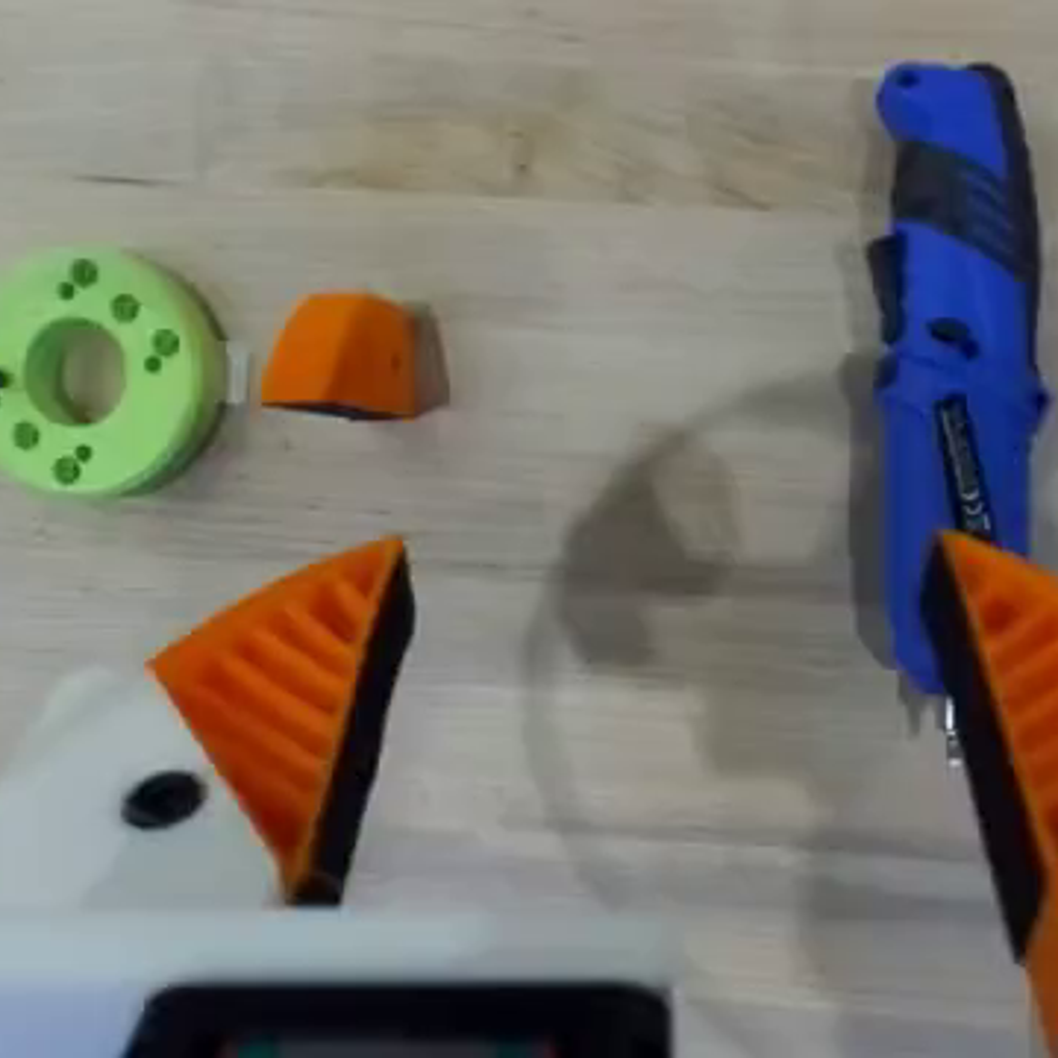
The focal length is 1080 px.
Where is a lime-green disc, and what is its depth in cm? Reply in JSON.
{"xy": [72, 289], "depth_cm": 37.9}
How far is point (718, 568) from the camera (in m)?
0.384
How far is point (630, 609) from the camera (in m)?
0.387
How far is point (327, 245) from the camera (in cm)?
38.9
